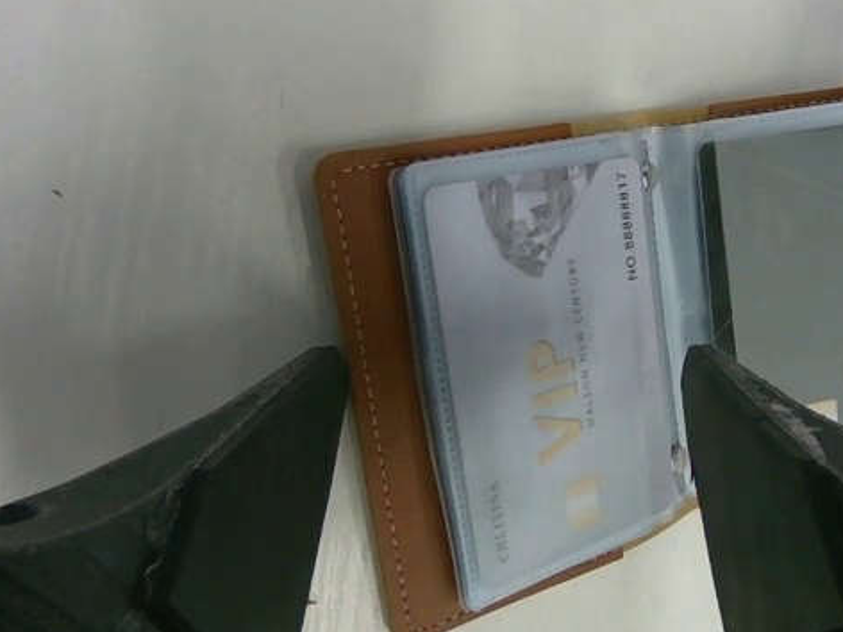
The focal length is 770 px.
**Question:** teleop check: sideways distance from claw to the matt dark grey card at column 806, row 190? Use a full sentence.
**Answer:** Laterally, the matt dark grey card at column 806, row 190 lies away from the gripper tips by 7.2 centimeters to the right.

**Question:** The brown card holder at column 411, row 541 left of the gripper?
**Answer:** yes

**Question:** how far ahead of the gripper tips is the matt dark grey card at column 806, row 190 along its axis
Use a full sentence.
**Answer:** Depth-wise, along the approach, the matt dark grey card at column 806, row 190 lies in front of the fingers by 5.3 centimeters.

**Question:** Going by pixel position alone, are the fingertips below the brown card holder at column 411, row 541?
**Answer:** No.

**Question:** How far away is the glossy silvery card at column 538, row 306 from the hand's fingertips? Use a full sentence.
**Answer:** The distance separating the glossy silvery card at column 538, row 306 from the fingertips is 1.6 centimeters.

